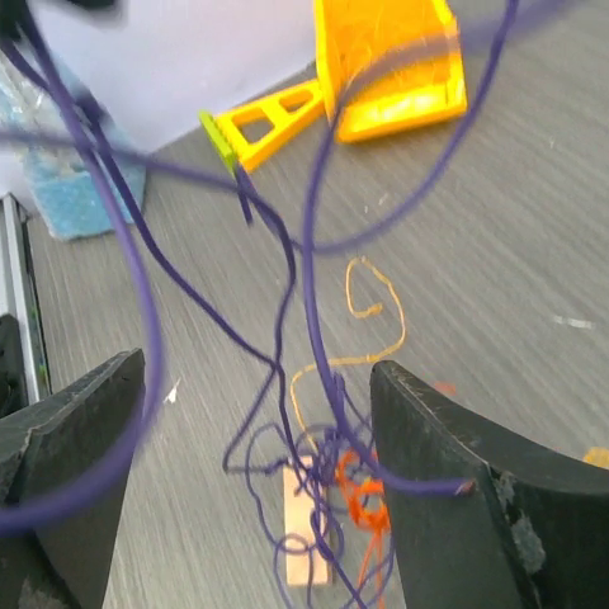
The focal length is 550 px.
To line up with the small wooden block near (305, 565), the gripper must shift right.
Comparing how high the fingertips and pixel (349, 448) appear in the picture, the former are higher.
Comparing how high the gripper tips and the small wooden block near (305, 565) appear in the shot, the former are higher.
